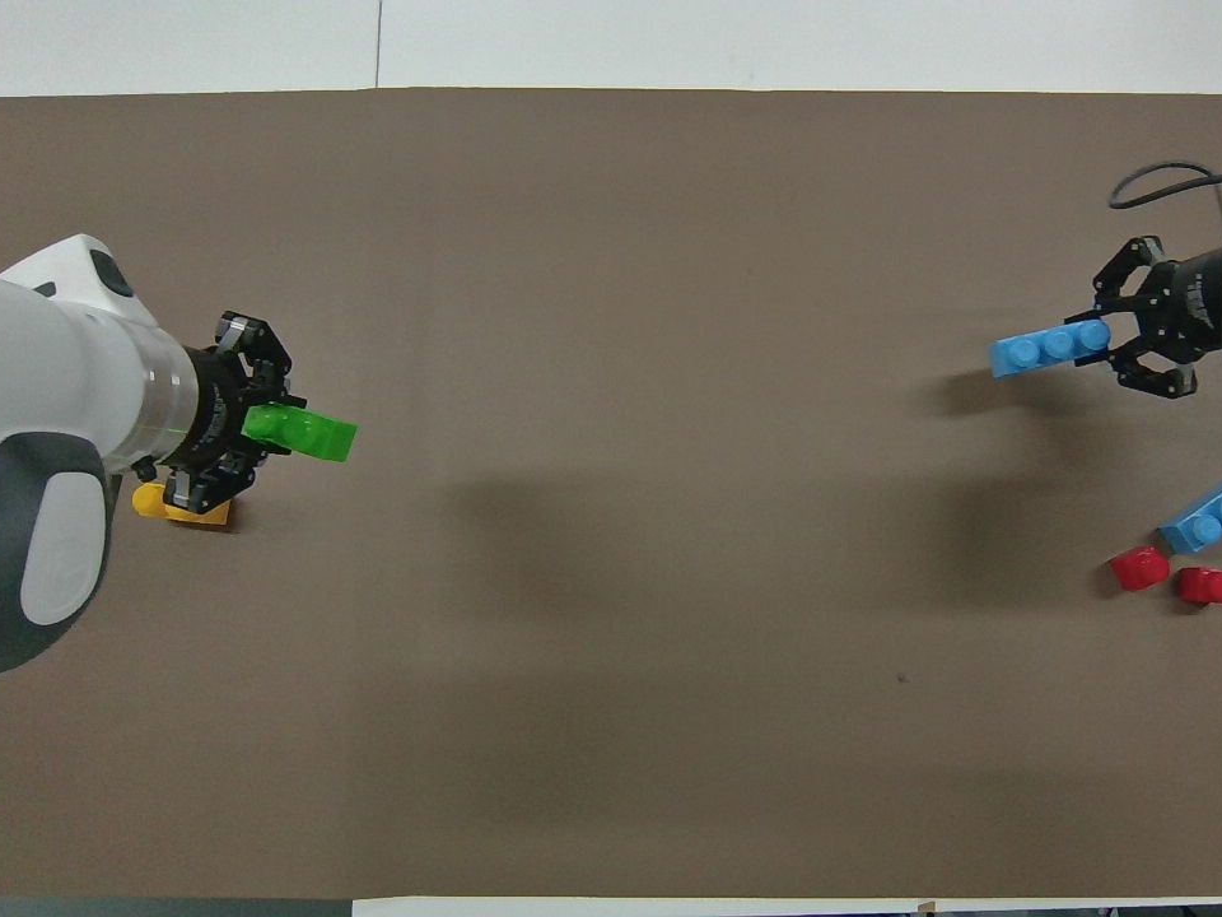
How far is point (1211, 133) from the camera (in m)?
0.891
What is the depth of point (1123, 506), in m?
0.850
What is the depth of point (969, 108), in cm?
89.3
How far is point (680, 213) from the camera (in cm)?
88.6
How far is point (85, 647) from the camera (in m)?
0.839
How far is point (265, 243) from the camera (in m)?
0.882
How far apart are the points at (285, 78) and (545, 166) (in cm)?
29.0
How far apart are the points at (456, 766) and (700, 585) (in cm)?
28.4
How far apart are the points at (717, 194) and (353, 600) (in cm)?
53.8
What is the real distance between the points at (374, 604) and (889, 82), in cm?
73.5
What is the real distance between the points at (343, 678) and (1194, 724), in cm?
81.0
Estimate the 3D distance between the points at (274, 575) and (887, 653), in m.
0.597
